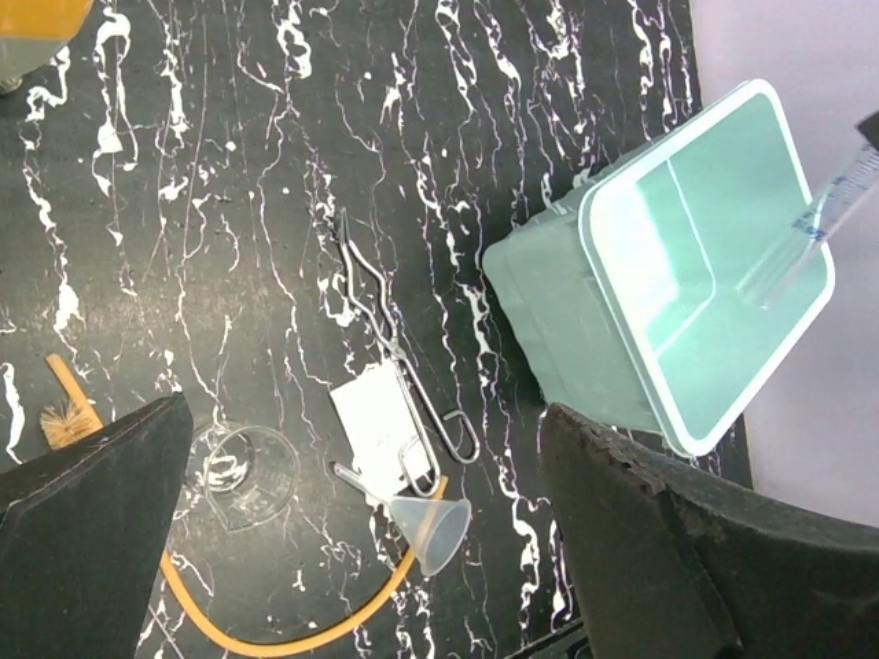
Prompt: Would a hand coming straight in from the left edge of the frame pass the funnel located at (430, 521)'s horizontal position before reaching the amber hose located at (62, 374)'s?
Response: no

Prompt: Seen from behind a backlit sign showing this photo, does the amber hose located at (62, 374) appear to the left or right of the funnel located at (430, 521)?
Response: right

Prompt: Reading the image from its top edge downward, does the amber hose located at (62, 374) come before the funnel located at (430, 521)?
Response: yes

